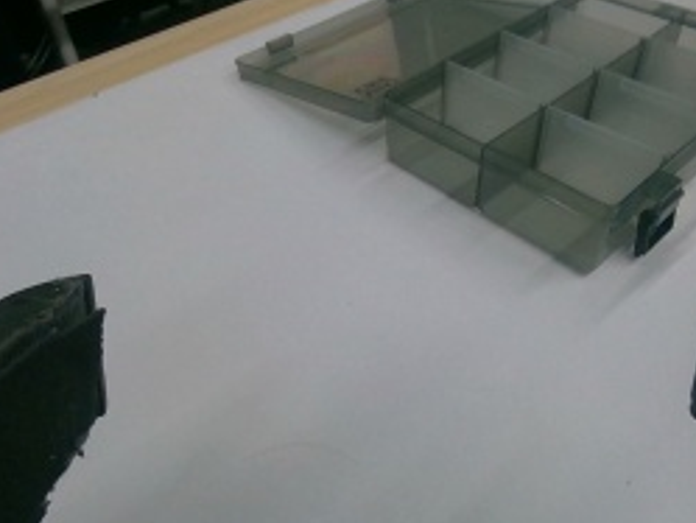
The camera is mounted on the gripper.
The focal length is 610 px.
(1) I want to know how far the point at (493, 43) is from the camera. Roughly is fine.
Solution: approximately 35 centimetres
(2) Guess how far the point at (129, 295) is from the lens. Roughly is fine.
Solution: approximately 28 centimetres
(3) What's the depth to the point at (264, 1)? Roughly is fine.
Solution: approximately 53 centimetres
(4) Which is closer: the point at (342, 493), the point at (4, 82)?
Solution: the point at (342, 493)
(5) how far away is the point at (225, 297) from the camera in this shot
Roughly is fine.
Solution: approximately 28 centimetres
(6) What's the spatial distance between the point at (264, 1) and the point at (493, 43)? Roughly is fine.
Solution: approximately 26 centimetres
